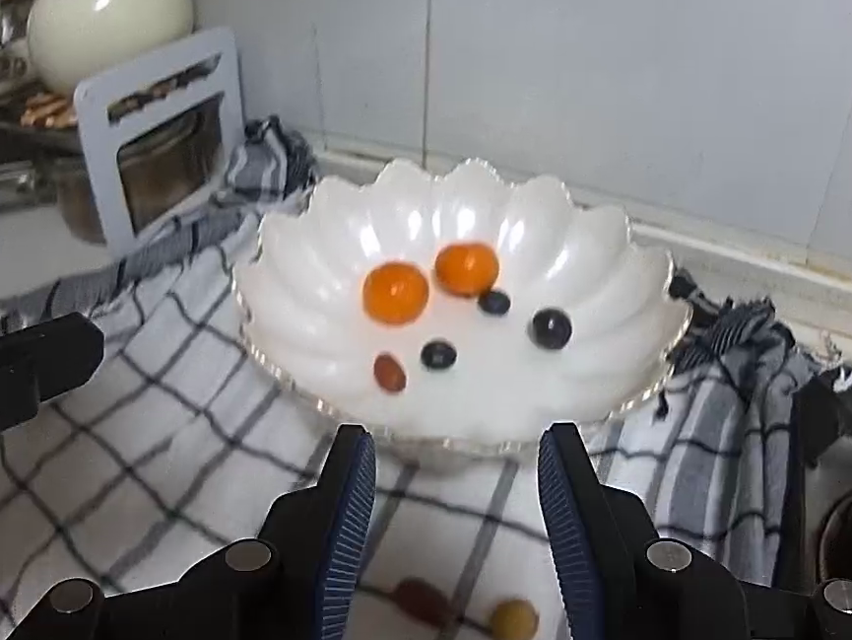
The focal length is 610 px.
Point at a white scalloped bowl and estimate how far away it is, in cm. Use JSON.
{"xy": [546, 230], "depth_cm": 47.1}
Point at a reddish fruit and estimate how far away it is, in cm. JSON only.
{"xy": [423, 599], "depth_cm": 26.1}
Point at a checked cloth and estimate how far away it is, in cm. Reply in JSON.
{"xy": [132, 467], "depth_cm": 30.8}
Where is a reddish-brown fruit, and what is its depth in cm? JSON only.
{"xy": [388, 374], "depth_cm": 36.2}
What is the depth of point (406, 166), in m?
0.477
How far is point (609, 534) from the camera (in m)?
0.084
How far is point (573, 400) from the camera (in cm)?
36.2
